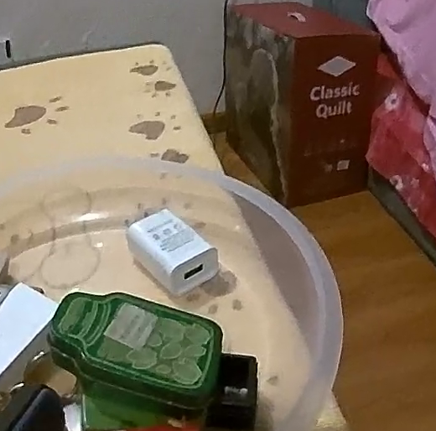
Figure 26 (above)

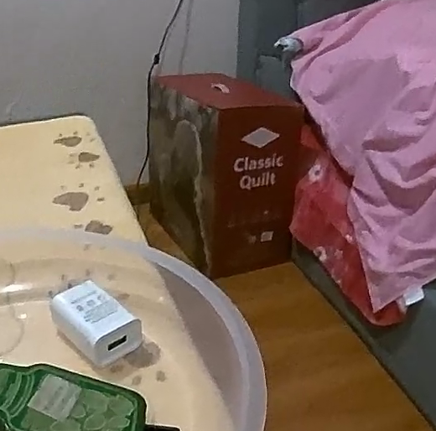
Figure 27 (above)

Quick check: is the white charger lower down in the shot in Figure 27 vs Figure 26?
yes
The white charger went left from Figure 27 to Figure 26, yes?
no
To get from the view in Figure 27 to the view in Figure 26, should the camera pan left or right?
left
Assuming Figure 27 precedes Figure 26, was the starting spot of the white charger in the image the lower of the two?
yes
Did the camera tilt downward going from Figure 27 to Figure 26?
yes
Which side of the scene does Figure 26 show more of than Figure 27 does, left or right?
left
